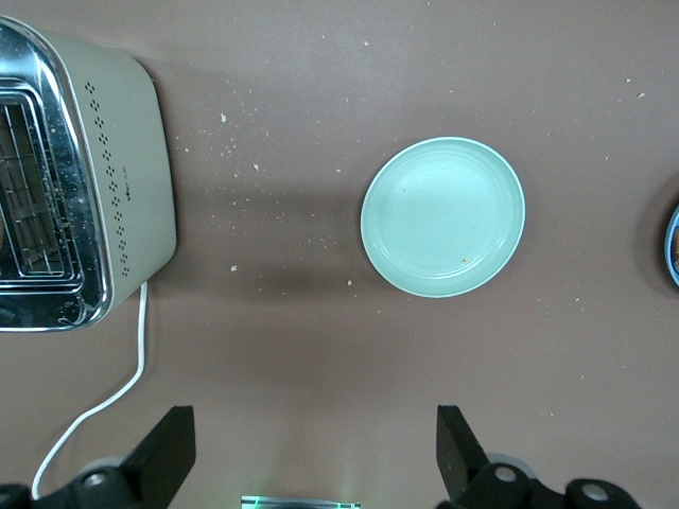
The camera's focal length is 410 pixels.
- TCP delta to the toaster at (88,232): Left: 19.7 cm, up: 6.9 cm and forward: 17.4 cm.
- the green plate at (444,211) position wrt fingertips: Right: 13.5 cm, up: 9.1 cm and forward: 35.7 cm.
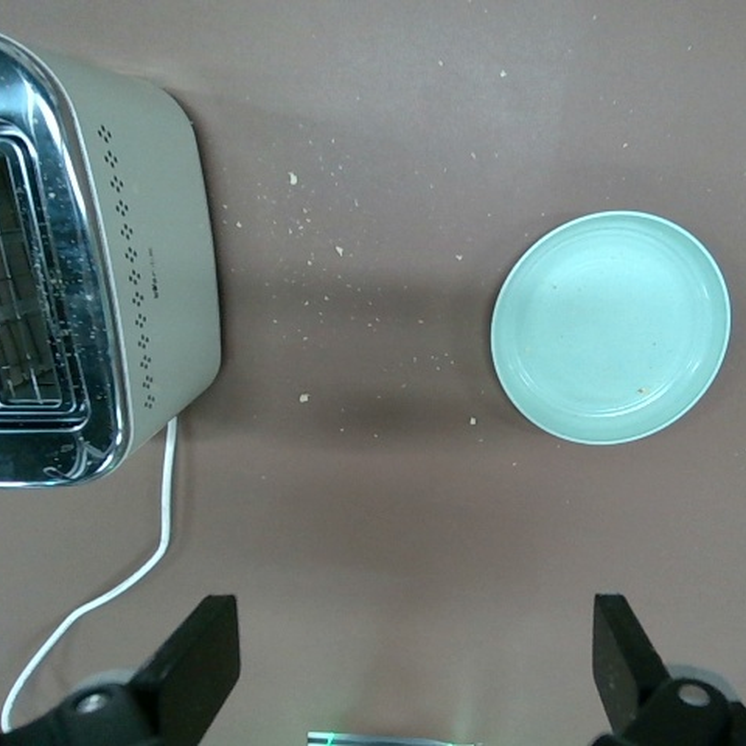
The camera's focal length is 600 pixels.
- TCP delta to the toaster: Left: 19.0 cm, up: 9.0 cm and forward: 16.7 cm.
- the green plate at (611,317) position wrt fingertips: Right: 14.2 cm, up: 8.4 cm and forward: 35.8 cm.
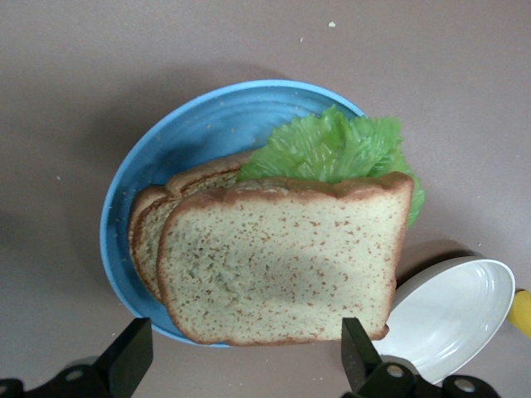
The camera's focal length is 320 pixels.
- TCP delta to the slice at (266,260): Right: 1.0 cm, up: 3.3 cm and forward: 0.1 cm.
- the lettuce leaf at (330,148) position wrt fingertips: Right: 4.2 cm, up: 8.9 cm and forward: 0.7 cm.
